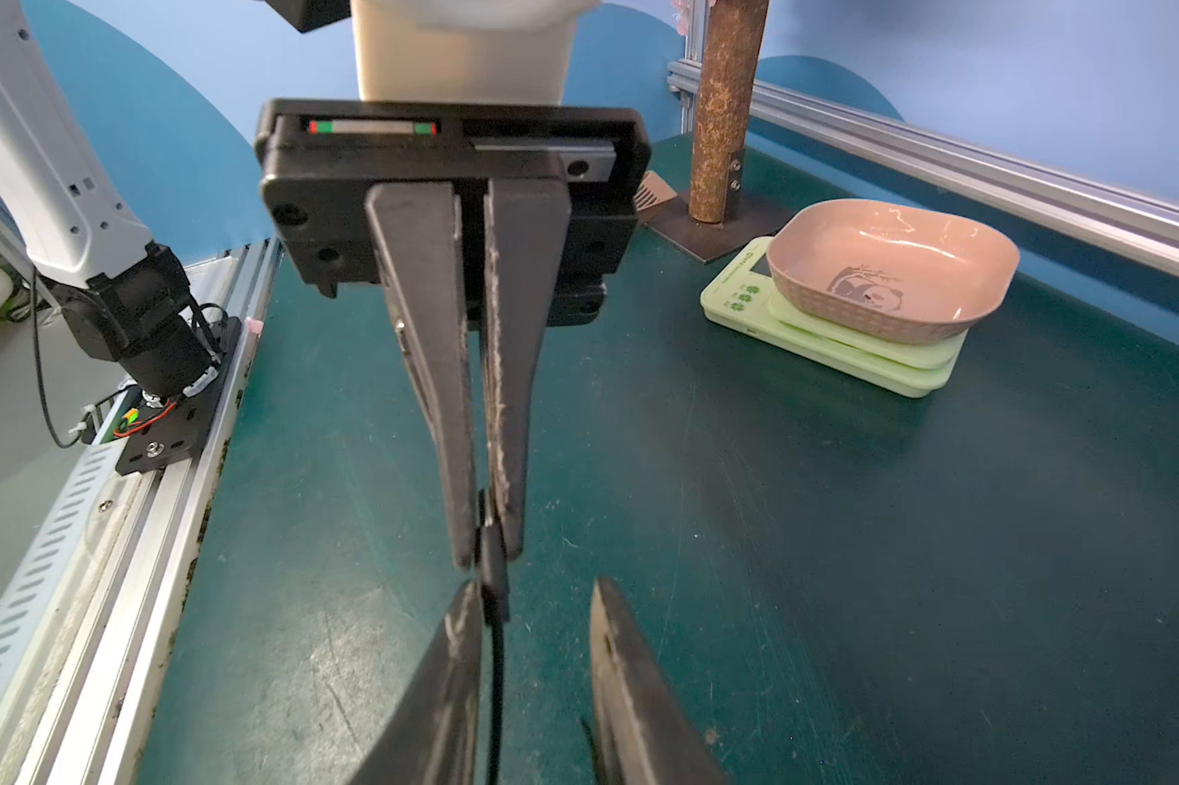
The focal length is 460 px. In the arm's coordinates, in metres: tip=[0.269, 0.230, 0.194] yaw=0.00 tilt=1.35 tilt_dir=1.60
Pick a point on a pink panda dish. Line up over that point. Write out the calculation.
Pink panda dish: pixel (891, 266)
Going straight down, the gripper lands: below the picture
Gap right in the picture: about 0.291 m
Gap up in the picture: about 0.304 m
Picture right, in the arm's axes = (cos(yaw), sin(yaw)) = (cos(0.00), sin(0.00)) = (1.000, 0.000)
Picture up, in the arm's axes = (-sin(yaw), cos(yaw)) = (0.000, 1.000)
Move = gap right * picture right + gap up * picture up = 0.291 * (1.000, 0.000) + 0.304 * (0.000, 1.000) = (0.291, 0.304) m
Goal = tip + move = (0.269, 0.230) + (0.291, 0.304) = (0.560, 0.534) m
Length of the move = sqrt(0.291^2 + 0.304^2) = 0.421 m
Lined up before the move (within 0.02 m)? 0.421 >= 0.02, so no
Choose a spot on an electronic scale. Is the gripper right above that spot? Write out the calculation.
Electronic scale: pixel (825, 339)
Going straight down, the gripper lands: below the picture
Gap right in the picture: about 0.214 m
Gap up in the picture: about 0.244 m
Picture right, in the arm's axes = (cos(yaw), sin(yaw)) = (cos(0.00), sin(0.00)) = (1.000, 0.000)
Picture up, in the arm's axes = (-sin(yaw), cos(yaw)) = (0.000, 1.000)
Move = gap right * picture right + gap up * picture up = 0.214 * (1.000, 0.000) + 0.244 * (0.000, 1.000) = (0.214, 0.244) m
Goal = tip + move = (0.269, 0.230) + (0.214, 0.244) = (0.483, 0.474) m
Length of the move = sqrt(0.214^2 + 0.244^2) = 0.325 m
Lined up (within 0.02 m)? 0.325 >= 0.02, so no
